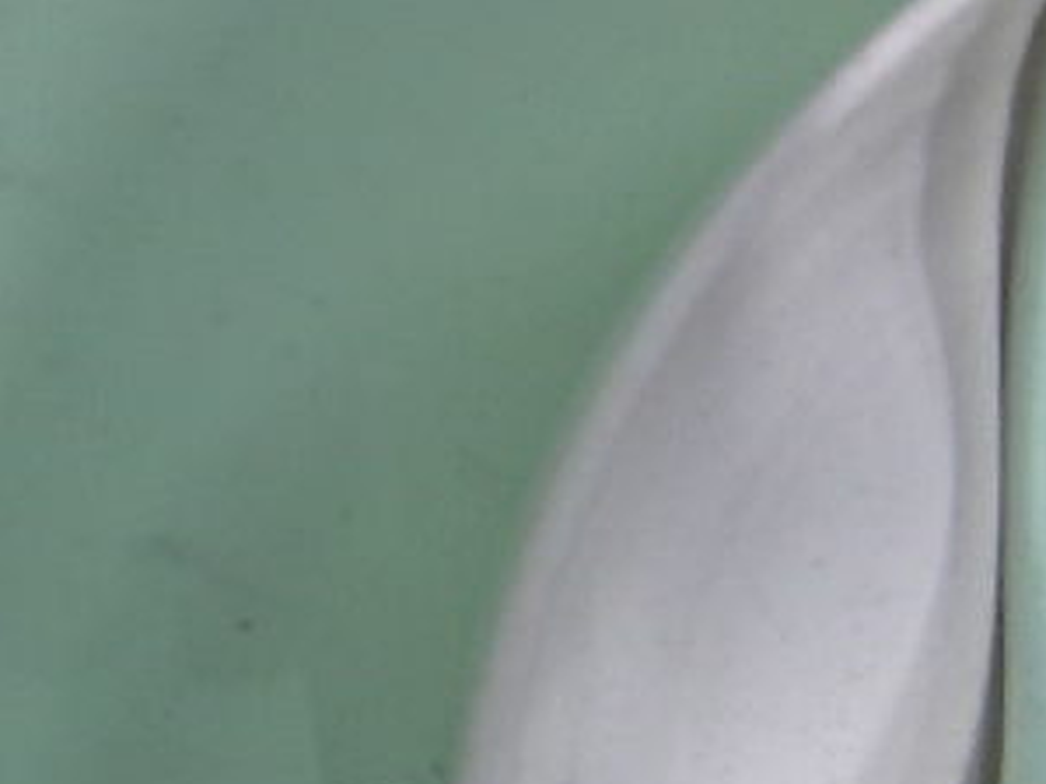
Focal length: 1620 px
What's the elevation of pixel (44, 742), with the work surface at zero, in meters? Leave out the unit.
0.000

